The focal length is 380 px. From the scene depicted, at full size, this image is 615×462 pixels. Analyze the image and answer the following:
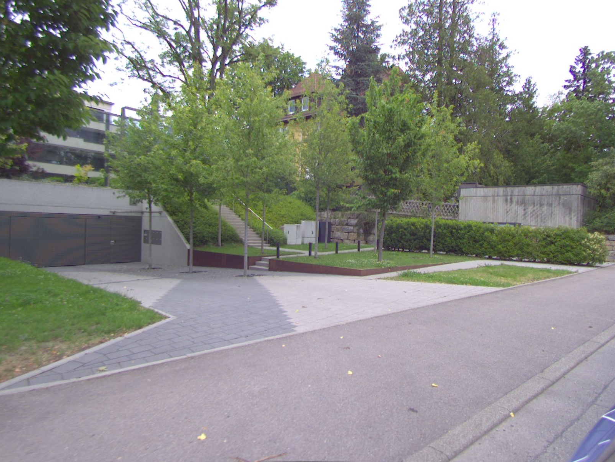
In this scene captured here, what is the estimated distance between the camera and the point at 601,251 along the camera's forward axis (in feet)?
47.9

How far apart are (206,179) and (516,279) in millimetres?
9491

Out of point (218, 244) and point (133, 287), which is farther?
point (218, 244)

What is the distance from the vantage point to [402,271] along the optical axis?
485 inches

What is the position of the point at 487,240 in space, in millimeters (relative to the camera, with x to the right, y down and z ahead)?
(8084, 391, 17175)

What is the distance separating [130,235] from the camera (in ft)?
66.3

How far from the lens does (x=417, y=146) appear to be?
12402 millimetres

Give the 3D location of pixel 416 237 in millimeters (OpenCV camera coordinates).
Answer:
(5497, 303, 19358)

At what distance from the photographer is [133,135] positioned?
15.0 metres

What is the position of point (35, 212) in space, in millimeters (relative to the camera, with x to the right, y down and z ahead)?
(-12061, -803, 16902)

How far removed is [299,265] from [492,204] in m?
13.0

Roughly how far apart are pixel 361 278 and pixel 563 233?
35.1 feet

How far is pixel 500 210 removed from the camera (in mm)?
20447

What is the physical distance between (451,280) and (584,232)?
9.14m

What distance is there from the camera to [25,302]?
18.6ft

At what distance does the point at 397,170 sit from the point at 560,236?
27.6ft

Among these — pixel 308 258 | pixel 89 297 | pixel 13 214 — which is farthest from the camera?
pixel 13 214

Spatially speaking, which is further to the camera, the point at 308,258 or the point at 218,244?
the point at 218,244

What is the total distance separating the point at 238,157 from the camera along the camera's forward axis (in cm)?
1210

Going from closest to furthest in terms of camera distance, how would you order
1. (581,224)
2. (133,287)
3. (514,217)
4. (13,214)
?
(133,287) → (13,214) → (581,224) → (514,217)

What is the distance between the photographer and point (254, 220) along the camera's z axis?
22661mm

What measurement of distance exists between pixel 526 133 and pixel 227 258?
118ft

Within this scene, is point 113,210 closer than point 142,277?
No
